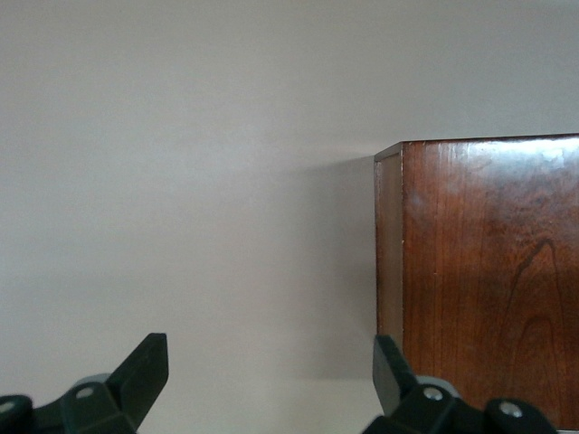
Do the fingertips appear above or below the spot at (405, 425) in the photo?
above
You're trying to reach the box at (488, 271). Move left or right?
right
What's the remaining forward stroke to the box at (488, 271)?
about 232 millimetres
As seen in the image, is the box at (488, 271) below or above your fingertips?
above
